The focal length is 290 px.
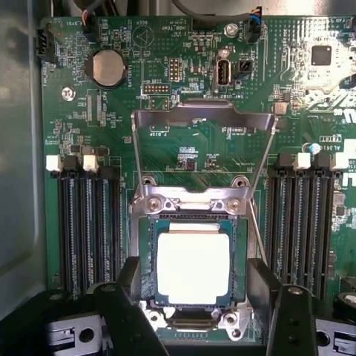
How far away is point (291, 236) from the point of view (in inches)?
6.83

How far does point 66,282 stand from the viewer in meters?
0.177

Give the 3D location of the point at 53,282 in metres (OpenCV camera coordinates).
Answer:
(-0.078, 0.066, 0.179)

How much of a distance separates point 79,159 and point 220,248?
0.098 m

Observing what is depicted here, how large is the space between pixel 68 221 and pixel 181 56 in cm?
11.7

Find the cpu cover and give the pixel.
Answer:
[154,120]

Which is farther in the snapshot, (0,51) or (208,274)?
(208,274)

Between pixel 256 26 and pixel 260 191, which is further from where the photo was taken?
pixel 260 191

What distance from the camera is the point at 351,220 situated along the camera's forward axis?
0.176 m

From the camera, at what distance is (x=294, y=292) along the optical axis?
0.100m

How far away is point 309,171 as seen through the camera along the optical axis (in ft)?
0.526

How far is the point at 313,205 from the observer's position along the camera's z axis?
17.2cm

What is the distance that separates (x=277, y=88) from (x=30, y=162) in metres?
0.148

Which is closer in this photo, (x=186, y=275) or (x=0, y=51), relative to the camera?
(x=0, y=51)

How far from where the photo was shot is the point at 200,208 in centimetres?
16.9

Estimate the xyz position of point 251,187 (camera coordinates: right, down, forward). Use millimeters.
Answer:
(43, 5, 173)

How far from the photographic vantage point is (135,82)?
6.66 inches

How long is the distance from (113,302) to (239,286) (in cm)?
10.5
